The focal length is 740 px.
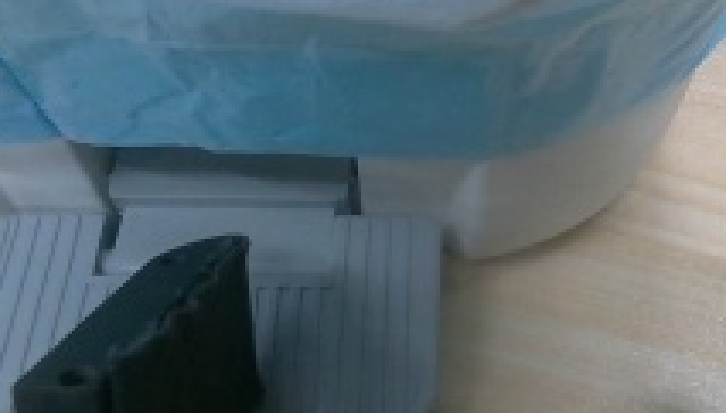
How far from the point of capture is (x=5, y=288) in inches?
3.84

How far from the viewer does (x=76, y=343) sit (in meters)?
0.068

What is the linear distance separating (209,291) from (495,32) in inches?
1.54

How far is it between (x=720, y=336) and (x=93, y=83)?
100mm

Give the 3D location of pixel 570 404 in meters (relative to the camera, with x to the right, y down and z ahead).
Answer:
(0.033, 0.031, 0.112)

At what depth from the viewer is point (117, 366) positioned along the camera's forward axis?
0.207 feet

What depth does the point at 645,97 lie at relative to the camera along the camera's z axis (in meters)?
0.095

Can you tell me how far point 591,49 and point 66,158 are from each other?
6.8cm

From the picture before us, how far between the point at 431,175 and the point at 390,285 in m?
0.019

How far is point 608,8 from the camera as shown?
7.3 centimetres

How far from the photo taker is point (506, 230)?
0.117 m

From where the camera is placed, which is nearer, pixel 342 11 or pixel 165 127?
pixel 342 11

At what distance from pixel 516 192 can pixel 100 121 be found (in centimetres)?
5.7

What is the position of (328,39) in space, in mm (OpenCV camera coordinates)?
(-3, -17, 75)

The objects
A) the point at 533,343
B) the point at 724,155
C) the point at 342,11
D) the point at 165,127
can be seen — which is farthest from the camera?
the point at 724,155

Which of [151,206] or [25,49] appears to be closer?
[25,49]

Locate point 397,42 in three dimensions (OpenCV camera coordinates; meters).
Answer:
(0.004, -0.016, 0.074)

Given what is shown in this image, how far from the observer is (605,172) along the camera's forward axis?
115 mm

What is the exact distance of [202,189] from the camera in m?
0.104

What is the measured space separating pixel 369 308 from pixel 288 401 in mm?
15

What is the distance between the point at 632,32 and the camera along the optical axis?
7.8 centimetres

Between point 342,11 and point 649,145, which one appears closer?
point 342,11

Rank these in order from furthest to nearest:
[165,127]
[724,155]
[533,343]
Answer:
1. [724,155]
2. [533,343]
3. [165,127]
